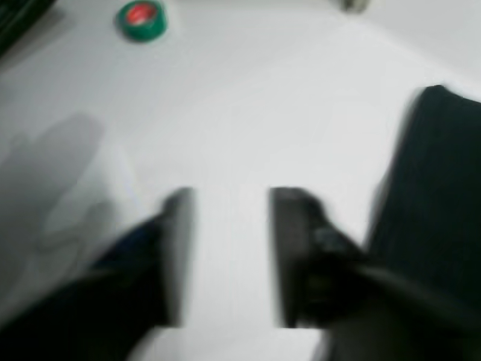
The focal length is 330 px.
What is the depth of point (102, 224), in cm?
30.1
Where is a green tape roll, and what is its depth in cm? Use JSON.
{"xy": [141, 19], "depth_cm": 41.1}
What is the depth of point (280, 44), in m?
0.371
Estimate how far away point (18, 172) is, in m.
0.342
